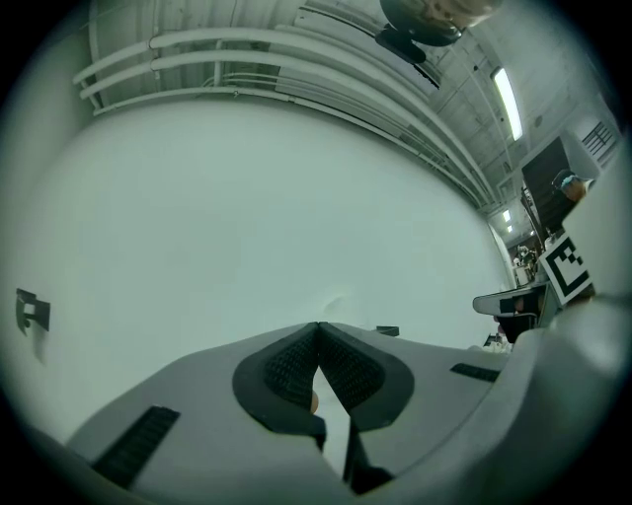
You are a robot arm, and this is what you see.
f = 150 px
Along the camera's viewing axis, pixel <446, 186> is 1.51 meters out.
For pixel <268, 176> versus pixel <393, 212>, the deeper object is pixel <393, 212>.
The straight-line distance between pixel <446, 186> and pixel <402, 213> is 1.64 meters.
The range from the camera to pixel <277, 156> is 0.58 meters.
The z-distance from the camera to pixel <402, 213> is 0.72 meters.
